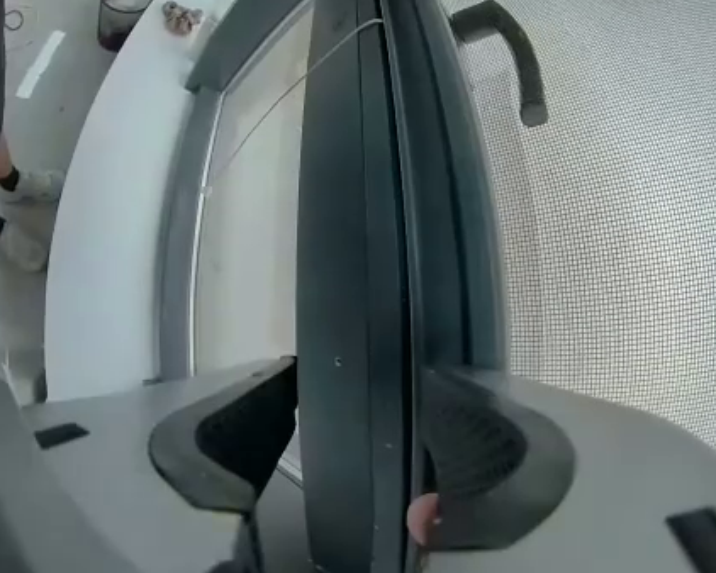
### Which of the surface at (294, 36) and the surface at (467, 356) is the camera farther from?
the surface at (294, 36)

### How far into the scene is the surface at (509, 100), counting from the camera, in millimeters?
about 131 mm

### Compute the depth of the surface at (145, 263) in camera coordinates. [millimeters]
about 545 mm

### Report the point-to-point distance between the surface at (145, 263) and the surface at (509, 100). [millimeters]
about 778 mm

### What distance separates the surface at (369, 328) from the camera, in millimeters?
about 131 mm

### the surface at (391, 195) further than 220 mm from cam
no

### Along the viewing direction, how far away is the surface at (165, 324), in millimeters?
about 580 mm

